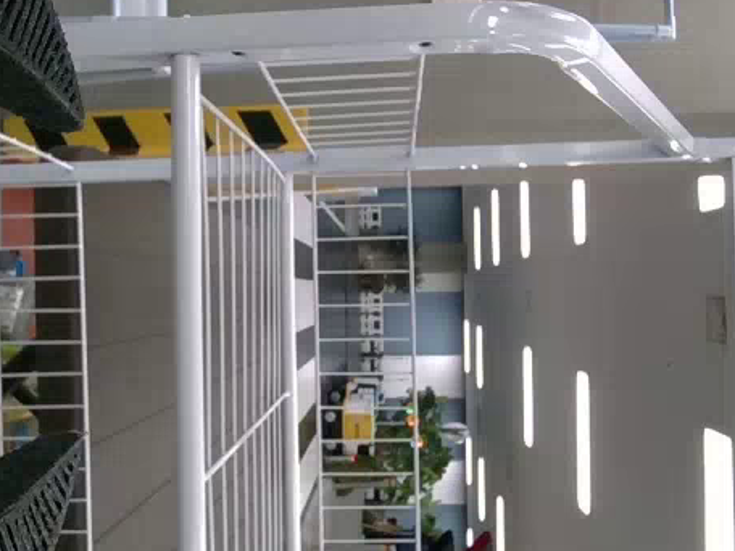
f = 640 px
camera to the point at <529, 81> distance pls
I need it in m. Return JSON.
Answer:
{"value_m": 1.48}
please estimate depth for the point at <726, 24>
I need it in m. Return JSON.
Answer:
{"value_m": 1.46}
Need depth of the point at <142, 176> from the camera. I need it in m. Return JSON.
Answer:
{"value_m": 0.51}
nearer the camera? the point at <440, 163> or the point at <626, 7>
Return JSON.
Answer:
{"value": "point at <440, 163>"}
need distance the point at <440, 163> to the point at <626, 7>
I need it in m. Return JSON.
Answer:
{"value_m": 1.24}
Guess how far the point at <693, 50> is from the lens. I need it in m. Return JSON.
Answer:
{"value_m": 1.47}
